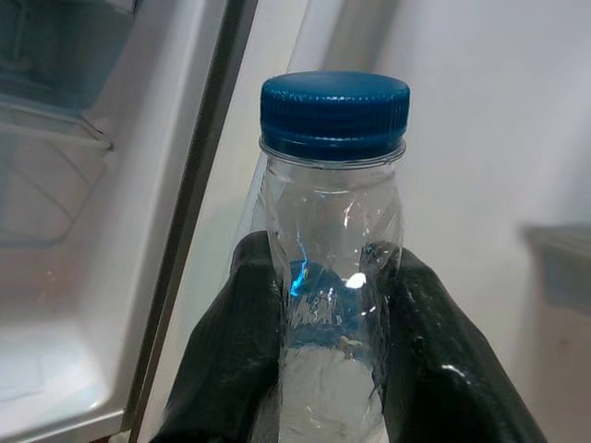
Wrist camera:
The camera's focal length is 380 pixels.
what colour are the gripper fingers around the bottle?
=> the gripper fingers are black.
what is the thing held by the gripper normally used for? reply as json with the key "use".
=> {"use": "holding drinks such as water"}
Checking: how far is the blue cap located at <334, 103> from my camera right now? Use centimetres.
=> Approximately 6.3 cm.
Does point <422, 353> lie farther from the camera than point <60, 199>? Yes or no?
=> No.
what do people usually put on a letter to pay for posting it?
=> a postage stamp
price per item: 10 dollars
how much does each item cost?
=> each item costs 10 dollars.
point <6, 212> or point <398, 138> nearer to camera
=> Point <398, 138>.
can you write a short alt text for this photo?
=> a gripper holds up a plastic bottle in front of pale, smooth surfaces.
